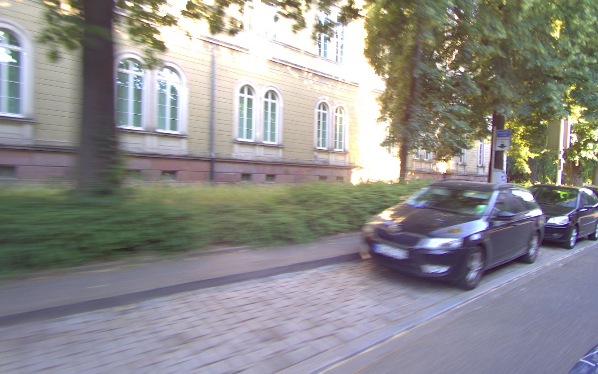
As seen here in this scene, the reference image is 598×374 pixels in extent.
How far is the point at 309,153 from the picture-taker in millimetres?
23978

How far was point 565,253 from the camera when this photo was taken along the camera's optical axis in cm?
767

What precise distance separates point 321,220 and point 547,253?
4.87 metres

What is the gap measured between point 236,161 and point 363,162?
1139 cm

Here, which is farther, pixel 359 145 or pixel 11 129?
pixel 359 145

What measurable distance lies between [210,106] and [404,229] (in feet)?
53.1

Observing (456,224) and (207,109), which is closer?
(456,224)

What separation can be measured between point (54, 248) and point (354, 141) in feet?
79.3

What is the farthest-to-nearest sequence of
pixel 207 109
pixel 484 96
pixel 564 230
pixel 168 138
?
pixel 207 109, pixel 168 138, pixel 484 96, pixel 564 230

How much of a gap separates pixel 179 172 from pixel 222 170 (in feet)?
7.94

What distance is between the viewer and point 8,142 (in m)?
13.8

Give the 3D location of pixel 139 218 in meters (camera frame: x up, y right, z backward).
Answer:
(-0.41, -2.19, -4.91)

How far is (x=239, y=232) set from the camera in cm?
613

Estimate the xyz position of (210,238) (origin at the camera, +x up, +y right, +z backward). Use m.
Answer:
(-0.84, -1.51, -6.10)

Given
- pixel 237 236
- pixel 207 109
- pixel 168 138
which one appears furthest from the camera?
pixel 207 109

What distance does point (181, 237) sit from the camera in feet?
17.0

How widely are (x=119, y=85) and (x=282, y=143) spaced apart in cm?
1689

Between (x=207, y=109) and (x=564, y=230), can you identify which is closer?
(x=564, y=230)

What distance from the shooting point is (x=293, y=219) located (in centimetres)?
663

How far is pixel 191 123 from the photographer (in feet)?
60.9

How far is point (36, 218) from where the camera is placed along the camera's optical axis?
4.97 m

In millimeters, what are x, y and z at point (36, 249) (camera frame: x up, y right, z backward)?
(-702, -3038, -4179)

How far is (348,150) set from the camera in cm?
2643
